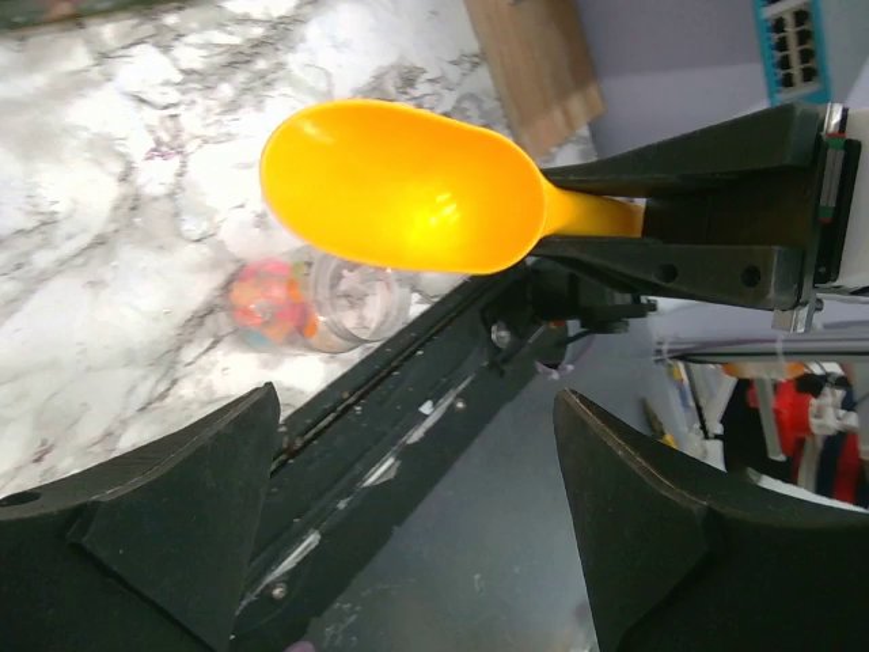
1. Please work out how wide the yellow scoop is.
60 mm
2. how far apart the yellow scoop near (387, 184) and the jar near (315, 299)
262 mm
